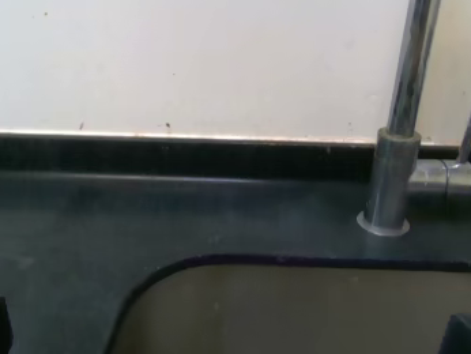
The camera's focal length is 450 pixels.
Looking at the gripper, is the faucet off to its left or its right?
Answer: Going by the photo, right.
Depth estimate for the faucet, please.
Answer: That's 38.7 cm.
